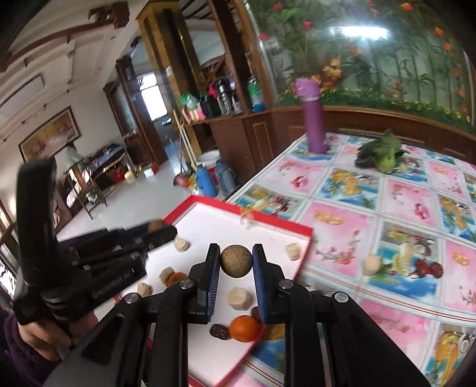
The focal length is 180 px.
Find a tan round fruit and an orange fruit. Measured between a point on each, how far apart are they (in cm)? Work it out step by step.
Tan round fruit: pixel (236, 261), depth ≈ 10.8 cm
Orange fruit: pixel (244, 328), depth ≈ 16.0 cm
Gap across the image ≈ 9.8 cm
Depth gap = 16.0 - 10.8 = 5.2 cm
Distance = sqrt(gap across the image^2 + depth gap^2) = sqrt(9.8^2 + 5.2^2) = 11.1 cm
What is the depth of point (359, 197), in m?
0.30
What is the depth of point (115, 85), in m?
3.06
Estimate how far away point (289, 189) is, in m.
0.39
